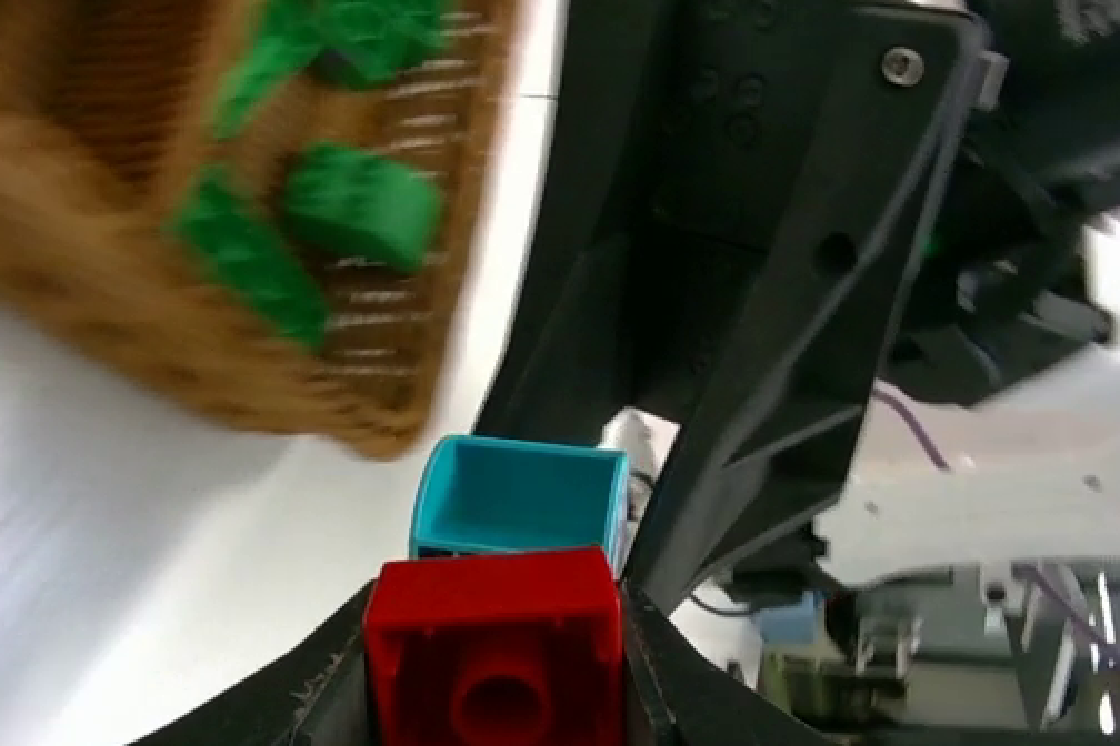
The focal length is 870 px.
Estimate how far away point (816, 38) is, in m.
0.169
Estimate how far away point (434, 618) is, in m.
0.111
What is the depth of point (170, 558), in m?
0.276
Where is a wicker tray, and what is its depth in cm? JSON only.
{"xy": [65, 105], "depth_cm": 22.4}
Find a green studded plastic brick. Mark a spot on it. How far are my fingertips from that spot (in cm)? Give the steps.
Where the fingertips would meet: at (506, 601), depth ≈ 14.9 cm
Green studded plastic brick: at (356, 203), depth ≈ 30.0 cm
Ahead = object depth − fingertip depth = 30.0 − 14.9 = 15.1 cm
Right of the fingertips ≈ -5.9 cm
Down from the fingertips ≈ -11.9 cm
Distance = √(ahead² + right² + down²) = √(15.1² + (-5.9)² + (-11.9)²) = 20.1 cm
